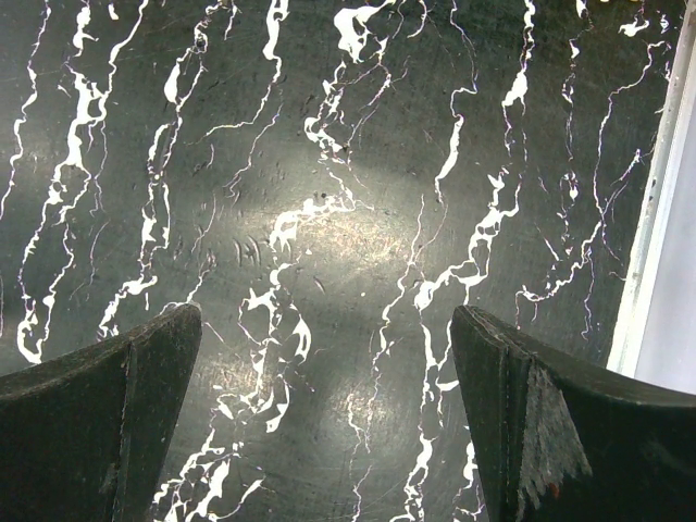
Q: Which has the lower depth value, the surface at x=357, y=397 or the surface at x=70, y=442? Use a full sentence.
A: When the surface at x=357, y=397 and the surface at x=70, y=442 are compared by distance to the camera, the closer is the surface at x=70, y=442.
Q: Which has the lower depth value, the surface at x=618, y=266 or the surface at x=72, y=399? Use a full sentence.
A: When the surface at x=618, y=266 and the surface at x=72, y=399 are compared by distance to the camera, the closer is the surface at x=72, y=399.
Q: So how far away from us is the surface at x=470, y=239 in this picture? Measure in m. Roughly is fine. Use a full sentence.
A: From the lens, the surface at x=470, y=239 is about 0.30 m away.
Q: If I'm looking through this camera, how far away is the surface at x=675, y=117? Measure in m. Roughly is fine. Use a full sentence.
A: From the viewpoint of this photo, the surface at x=675, y=117 is 0.31 m away.
Q: depth from camera for the surface at x=517, y=69
Measure in m. Roughly is fine. Use a full sentence.
A: In this image, the depth of the surface at x=517, y=69 is roughly 0.31 m.
Q: What's the length of the vector from the surface at x=618, y=266 to the surface at x=470, y=239? Measure in m. Roughly is fine. Use a full sentence.
A: Measured point to point, the surface at x=618, y=266 and the surface at x=470, y=239 are 0.11 m apart.
